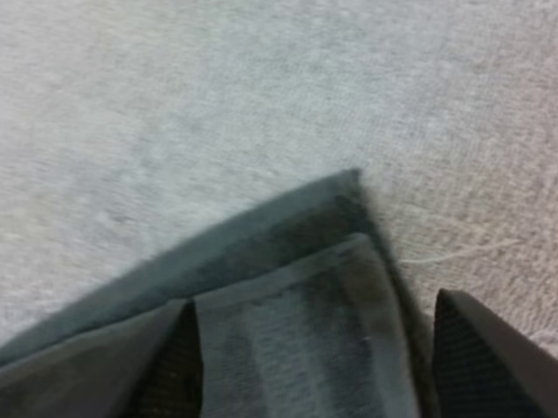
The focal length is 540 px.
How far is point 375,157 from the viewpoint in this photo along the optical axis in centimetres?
23.0

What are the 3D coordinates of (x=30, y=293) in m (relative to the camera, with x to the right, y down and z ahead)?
(-0.126, 0.043, 0.276)

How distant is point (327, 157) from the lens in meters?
0.236

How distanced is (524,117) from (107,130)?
18.9 cm

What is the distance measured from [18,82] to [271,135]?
14.2 cm

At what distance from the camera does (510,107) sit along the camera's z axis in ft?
0.707

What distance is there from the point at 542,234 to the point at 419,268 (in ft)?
0.159

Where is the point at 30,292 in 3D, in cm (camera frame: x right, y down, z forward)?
(-12.6, 4.2, 27.6)

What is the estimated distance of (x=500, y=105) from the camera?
21.7 cm

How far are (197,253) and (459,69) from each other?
5.50 inches

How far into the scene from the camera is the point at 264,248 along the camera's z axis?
242 millimetres

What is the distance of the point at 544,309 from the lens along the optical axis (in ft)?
0.682

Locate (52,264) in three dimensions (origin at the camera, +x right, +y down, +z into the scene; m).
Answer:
(-0.114, 0.028, 0.273)

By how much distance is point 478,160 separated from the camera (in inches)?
8.57

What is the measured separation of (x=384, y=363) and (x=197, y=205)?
0.112m

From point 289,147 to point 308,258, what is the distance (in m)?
0.051

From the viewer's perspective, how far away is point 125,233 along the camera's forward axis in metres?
0.262

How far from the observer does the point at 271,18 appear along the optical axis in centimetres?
24.7
